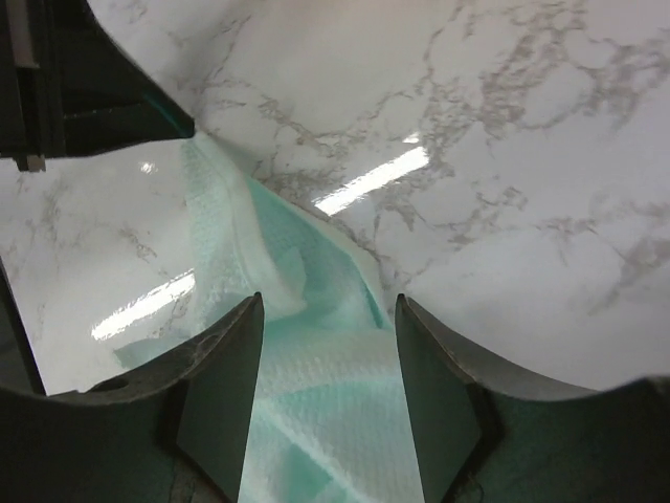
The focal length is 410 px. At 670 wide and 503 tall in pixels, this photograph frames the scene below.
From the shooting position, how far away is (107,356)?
0.311 metres

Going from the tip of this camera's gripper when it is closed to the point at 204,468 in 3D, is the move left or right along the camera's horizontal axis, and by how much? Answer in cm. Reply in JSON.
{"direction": "left", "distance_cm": 2.4}

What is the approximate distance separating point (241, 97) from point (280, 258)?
0.104 meters

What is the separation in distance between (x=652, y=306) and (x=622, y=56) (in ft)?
0.368

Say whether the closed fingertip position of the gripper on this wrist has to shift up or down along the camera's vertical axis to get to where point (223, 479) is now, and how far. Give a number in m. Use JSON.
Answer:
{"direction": "down", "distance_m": 0.034}

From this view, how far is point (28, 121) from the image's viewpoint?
0.603 feet

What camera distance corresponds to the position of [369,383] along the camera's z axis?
8.01 inches

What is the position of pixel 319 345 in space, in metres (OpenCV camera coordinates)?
(-0.007, 0.046, 0.205)

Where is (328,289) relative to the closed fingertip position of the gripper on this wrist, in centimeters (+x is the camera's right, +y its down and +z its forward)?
(-0.1, 0.0, 7.9)

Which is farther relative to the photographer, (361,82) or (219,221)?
(219,221)

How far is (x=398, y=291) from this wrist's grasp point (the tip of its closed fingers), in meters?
0.084

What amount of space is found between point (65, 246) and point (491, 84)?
12.77 inches

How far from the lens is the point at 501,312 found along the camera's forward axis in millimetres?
204

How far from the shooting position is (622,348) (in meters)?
0.186

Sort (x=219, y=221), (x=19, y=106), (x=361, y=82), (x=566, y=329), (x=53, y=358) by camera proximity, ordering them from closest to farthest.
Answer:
(x=19, y=106) < (x=566, y=329) < (x=361, y=82) < (x=219, y=221) < (x=53, y=358)

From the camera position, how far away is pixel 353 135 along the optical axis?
228 mm

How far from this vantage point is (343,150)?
0.757 feet

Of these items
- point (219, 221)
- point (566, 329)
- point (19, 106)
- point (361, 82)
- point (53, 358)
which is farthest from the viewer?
point (53, 358)

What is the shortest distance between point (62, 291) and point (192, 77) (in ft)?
0.663

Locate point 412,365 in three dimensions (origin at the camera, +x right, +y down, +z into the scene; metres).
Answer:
(0.024, 0.033, 0.121)

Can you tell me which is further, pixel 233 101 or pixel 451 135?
pixel 233 101

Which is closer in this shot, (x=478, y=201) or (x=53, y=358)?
(x=478, y=201)

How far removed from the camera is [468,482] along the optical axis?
73mm

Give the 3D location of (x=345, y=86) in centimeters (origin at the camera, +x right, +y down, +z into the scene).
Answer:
(0.7, -9.3, 22.8)

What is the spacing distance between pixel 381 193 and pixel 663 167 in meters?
0.127

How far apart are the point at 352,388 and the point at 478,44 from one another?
0.597 ft

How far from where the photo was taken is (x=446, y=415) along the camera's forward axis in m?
0.086
